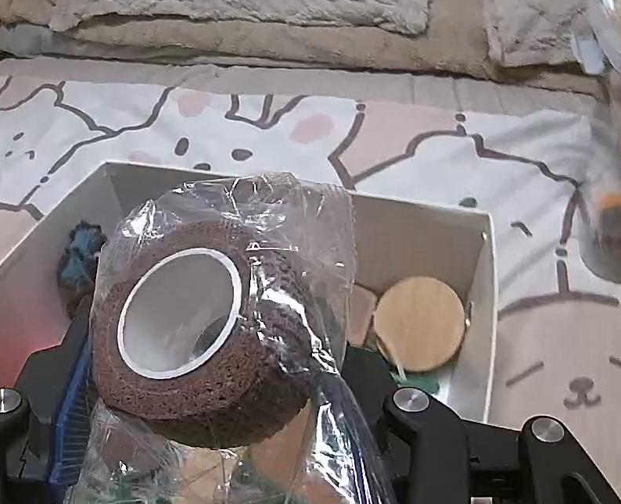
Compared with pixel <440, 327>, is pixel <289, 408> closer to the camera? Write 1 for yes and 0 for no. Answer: 1
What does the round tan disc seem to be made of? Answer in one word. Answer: Wood
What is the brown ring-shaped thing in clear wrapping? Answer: A roll of brown tape
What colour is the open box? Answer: The open box is white.
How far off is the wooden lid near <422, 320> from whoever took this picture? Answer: 34.0 cm
